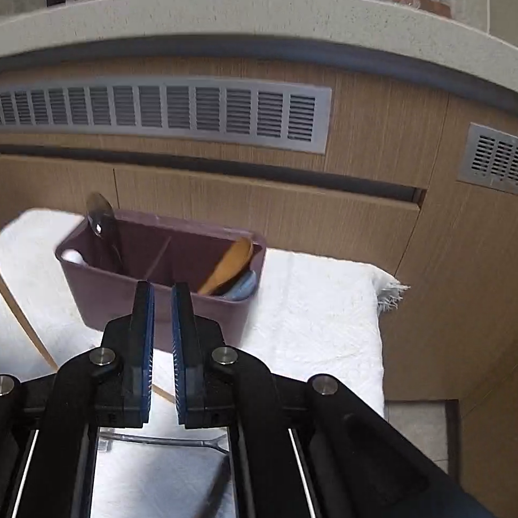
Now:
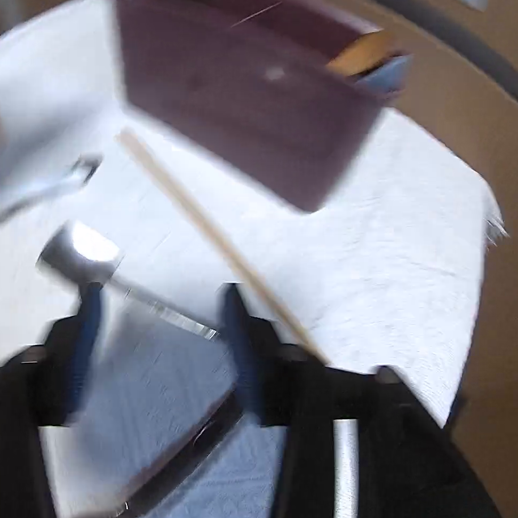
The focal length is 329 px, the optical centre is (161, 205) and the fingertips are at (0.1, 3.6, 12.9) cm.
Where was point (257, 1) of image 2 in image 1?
[157, 236]
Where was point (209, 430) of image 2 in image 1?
[211, 505]
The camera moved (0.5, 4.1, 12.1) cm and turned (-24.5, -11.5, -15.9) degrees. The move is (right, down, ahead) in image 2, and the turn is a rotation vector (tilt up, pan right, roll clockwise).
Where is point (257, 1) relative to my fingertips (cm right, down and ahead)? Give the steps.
Match in image 1: (157, 236)
Lens distortion: too large to triangulate
Depth by eye ≈ 18.7 cm
Right of the camera ≈ 6.7 cm
Down from the camera ≈ -14.0 cm
From the fingertips = (right, down, depth) - fingertips = (6.7, -14.0, 18.7) - (0.1, 3.6, 12.9) = (6.6, -17.6, 5.8) cm
Between the fingers? no
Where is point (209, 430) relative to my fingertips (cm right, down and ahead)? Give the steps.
Match in image 1: (211, 505)
Lens distortion: too large to triangulate
Depth by eye ≈ 13.2 cm
Right of the camera ≈ 2.4 cm
Down from the camera ≈ 11.0 cm
From the fingertips = (right, down, depth) - fingertips = (2.4, 11.0, 13.2) - (0.1, 3.6, 12.9) = (2.3, 7.4, 0.3) cm
Between the fingers? no
